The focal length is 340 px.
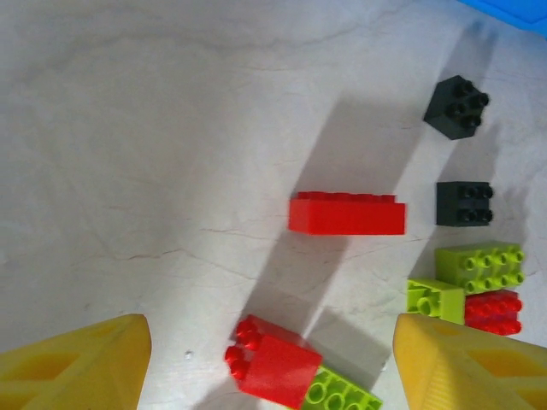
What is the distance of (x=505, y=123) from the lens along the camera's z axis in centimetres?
26.7

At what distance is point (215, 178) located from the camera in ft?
0.634

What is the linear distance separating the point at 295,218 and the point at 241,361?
3.30 inches

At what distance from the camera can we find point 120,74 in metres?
0.176

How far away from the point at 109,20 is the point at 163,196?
0.096m

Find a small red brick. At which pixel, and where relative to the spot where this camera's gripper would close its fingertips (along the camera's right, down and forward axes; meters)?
(273, 368), offset (0.002, 0.049, 0.081)

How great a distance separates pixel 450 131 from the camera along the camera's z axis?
0.237m

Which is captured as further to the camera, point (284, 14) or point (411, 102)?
point (411, 102)

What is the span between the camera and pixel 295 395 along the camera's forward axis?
178 millimetres

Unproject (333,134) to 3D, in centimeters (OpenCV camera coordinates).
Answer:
(4.2, -4.6, 21.7)

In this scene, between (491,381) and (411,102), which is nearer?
(491,381)

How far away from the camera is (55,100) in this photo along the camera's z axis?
166 millimetres

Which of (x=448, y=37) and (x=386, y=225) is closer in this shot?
(x=386, y=225)

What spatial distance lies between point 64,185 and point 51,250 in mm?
33

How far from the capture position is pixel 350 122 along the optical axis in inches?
8.71

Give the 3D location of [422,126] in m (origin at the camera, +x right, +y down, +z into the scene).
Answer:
(0.111, -0.057, 0.240)

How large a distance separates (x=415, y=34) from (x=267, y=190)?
15.8cm

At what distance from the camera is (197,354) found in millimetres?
192
